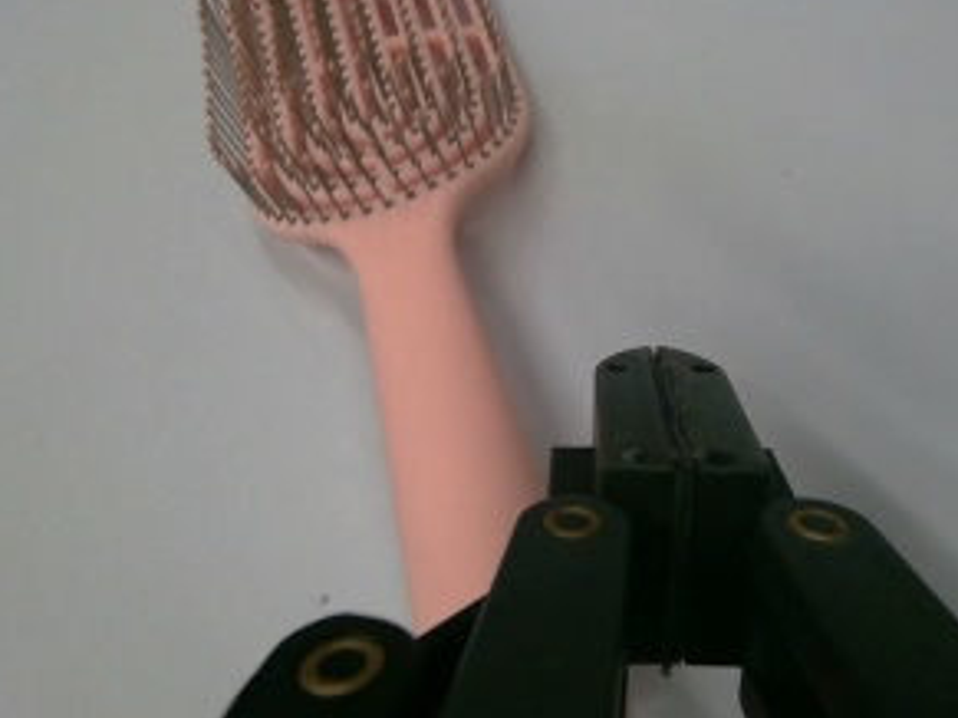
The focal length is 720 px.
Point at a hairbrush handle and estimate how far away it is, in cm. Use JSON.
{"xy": [462, 469], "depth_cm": 10.5}
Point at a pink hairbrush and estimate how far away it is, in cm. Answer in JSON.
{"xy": [367, 97], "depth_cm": 17.3}
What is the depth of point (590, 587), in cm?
6.0
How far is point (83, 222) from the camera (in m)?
0.185
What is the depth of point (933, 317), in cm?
14.6
